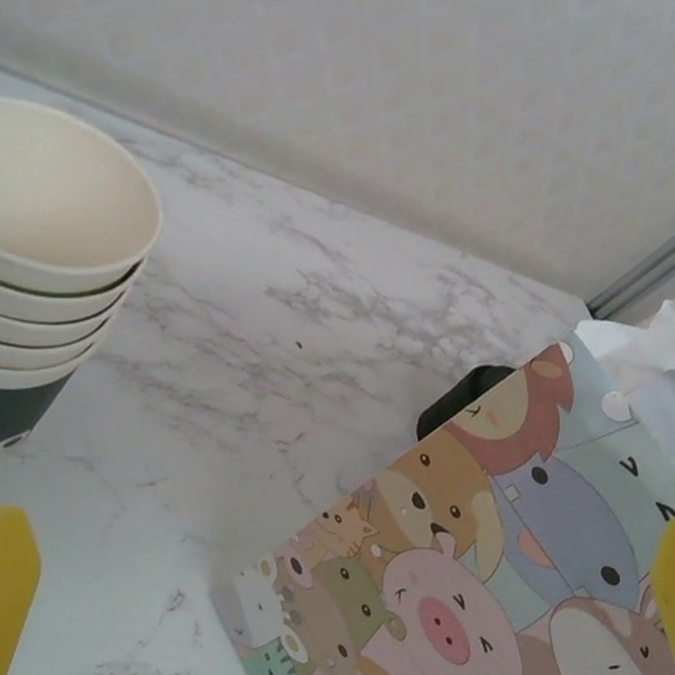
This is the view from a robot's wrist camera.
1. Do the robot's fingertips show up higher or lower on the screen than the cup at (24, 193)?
Lower.
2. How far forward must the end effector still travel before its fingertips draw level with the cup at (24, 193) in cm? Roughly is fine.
18 cm.
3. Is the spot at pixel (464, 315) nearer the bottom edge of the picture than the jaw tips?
No.
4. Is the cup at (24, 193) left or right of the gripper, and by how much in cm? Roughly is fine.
Left: 14 cm.
